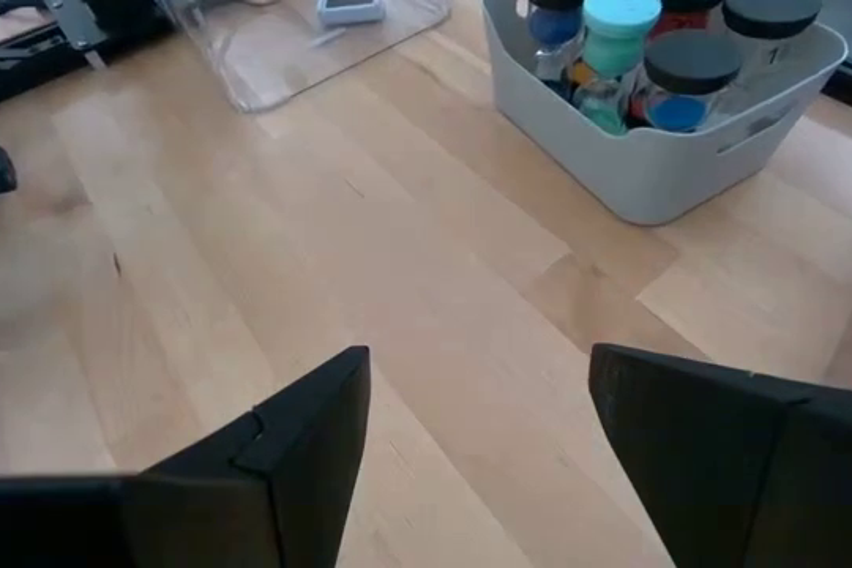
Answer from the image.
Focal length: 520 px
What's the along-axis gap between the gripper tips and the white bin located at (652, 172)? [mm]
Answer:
about 194 mm
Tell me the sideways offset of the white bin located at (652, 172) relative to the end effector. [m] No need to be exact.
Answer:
right: 0.11 m
